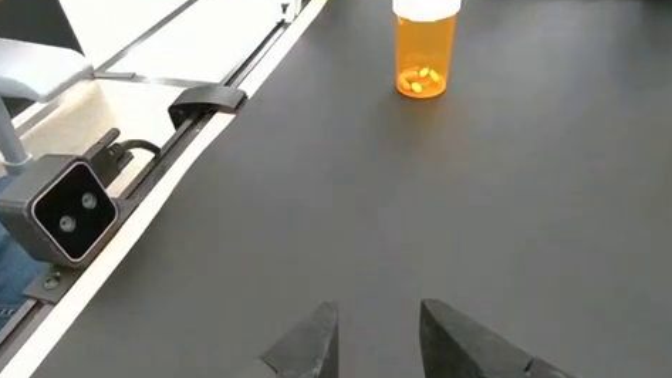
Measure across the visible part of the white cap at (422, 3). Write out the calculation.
Actual span: about 4.6 cm
Opposite edges: (392, 3), (461, 3)
Span in the image = 461 - 392 = 69 px
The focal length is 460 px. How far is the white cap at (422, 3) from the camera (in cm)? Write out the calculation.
Distance from the camera = focal length * actual span / span in the image = 460 * 4.6 / 69 = 30.7 cm
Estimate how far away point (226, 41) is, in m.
2.273
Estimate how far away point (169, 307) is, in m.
0.236
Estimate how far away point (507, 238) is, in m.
0.249
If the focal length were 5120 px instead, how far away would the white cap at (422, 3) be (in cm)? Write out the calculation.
Distance from the camera = focal length * actual span / span in the image = 5120 * 4.6 / 69 = 341.3 cm
